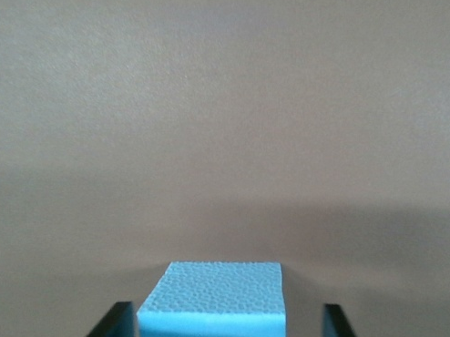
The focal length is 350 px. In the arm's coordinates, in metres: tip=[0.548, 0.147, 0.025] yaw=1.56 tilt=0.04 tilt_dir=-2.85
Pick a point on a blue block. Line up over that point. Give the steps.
Blue block: pixel (211, 331)
Going straight down, the gripper lands at: (231, 314)
Gap right in the picture ≈ -0.005 m
Gap up in the picture ≈ 0.006 m (measured in the arm's xy plane; from this camera angle, the point appears below the landing spot)
Picture right, in the arm's axes = (cos(yaw), sin(yaw)) = (cos(1.56), sin(1.56)) = (0.011, 1.000)
Picture up, in the arm's axes = (-sin(yaw), cos(yaw)) = (-1.000, 0.011)
Move = gap right × picture right + gap up × picture up = -0.005 × (0.011, 1.000) + 0.006 × (-1.000, 0.011) = (-0.006, -0.005) m
Goal = tip + move = (0.548, 0.147) + (-0.006, -0.005) = (0.542, 0.142) m
Length of the move = √((-0.006)² + (-0.005)²) = 0.008 m
Lined up before moving (within 0.02 m)? 0.008 < 0.02, so yes
